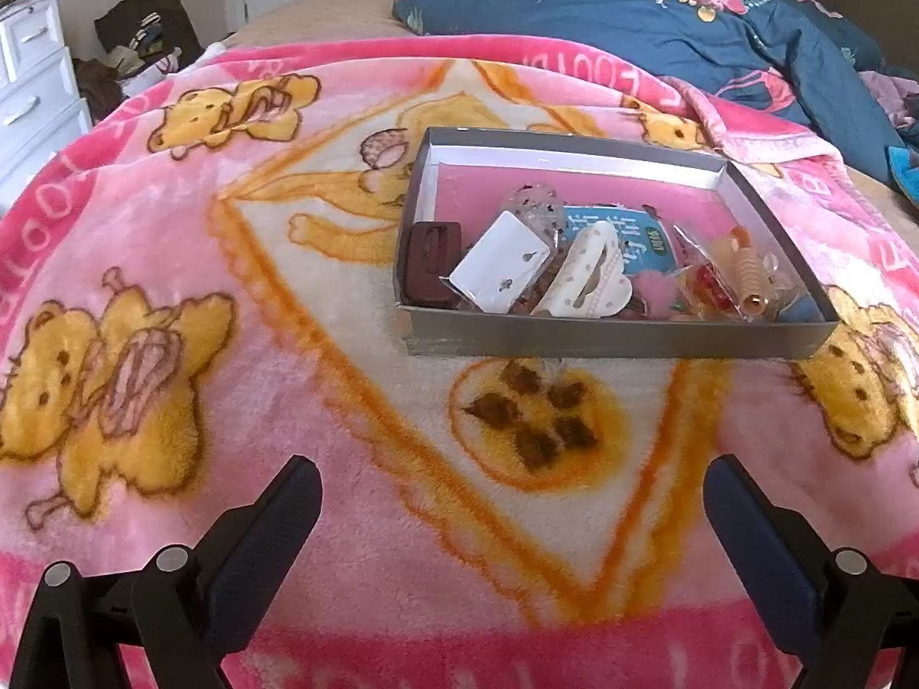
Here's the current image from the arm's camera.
the pink teddy-bear blanket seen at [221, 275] z distance from camera (millimetres) ... 287
the maroon box observed depth (millimetres) ... 295
the white earring card physical width (millimetres) ... 42
the orange spiral clip depth value (millimetres) ... 285
the shallow grey tray depth estimate (millimetres) ... 269
Euclidean distance the pink teddy-bear blanket to the maroon box seen at [435, 252] (millimetres) ... 157
